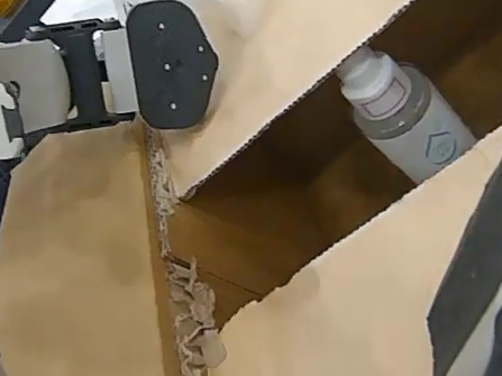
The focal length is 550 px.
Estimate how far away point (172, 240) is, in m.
0.221
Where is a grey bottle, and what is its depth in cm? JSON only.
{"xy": [410, 112], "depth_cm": 24.3}
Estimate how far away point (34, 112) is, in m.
0.235
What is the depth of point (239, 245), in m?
0.256
